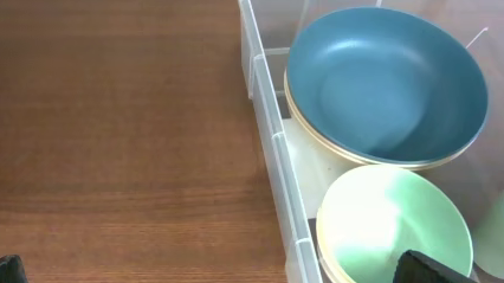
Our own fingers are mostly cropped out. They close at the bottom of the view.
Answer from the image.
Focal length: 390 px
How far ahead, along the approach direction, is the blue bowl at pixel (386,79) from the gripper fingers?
366 mm
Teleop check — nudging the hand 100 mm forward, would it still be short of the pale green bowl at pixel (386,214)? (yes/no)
yes
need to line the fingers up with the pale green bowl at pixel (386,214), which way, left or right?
right
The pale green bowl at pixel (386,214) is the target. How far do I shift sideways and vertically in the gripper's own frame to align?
169 mm to the right; 162 mm down
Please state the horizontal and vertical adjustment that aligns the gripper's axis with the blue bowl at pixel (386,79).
201 mm to the right; 65 mm down
